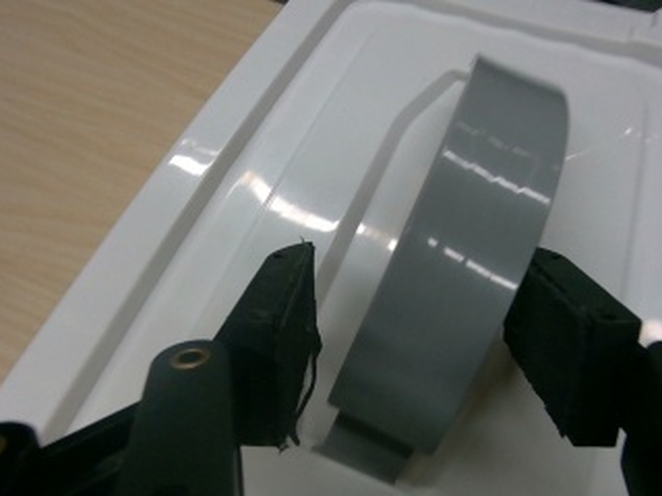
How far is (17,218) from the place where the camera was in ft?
0.996

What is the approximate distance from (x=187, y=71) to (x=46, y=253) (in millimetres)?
165

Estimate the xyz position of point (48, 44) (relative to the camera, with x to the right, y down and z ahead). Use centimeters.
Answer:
(-22.4, -16.3, 38.0)

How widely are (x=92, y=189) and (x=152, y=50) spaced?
132 millimetres

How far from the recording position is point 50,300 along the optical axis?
274 mm

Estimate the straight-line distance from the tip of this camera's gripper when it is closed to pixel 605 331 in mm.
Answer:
48

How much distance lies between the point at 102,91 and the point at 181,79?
5.8cm

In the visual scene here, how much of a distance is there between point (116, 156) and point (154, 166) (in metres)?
0.029

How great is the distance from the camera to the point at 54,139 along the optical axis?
332 mm

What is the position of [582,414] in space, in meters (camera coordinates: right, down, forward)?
(0.045, 0.030, 0.077)

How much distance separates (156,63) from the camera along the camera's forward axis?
361mm

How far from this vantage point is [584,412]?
7.7 cm

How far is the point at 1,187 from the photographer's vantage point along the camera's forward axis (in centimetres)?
31.6

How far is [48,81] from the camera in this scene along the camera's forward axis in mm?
360

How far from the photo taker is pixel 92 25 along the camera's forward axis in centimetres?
38.8

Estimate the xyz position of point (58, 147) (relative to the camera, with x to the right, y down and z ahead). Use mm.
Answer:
(-187, -69, 328)

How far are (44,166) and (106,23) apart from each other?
0.146 meters

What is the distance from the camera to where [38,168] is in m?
0.321

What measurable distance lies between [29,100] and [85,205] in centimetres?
11.6
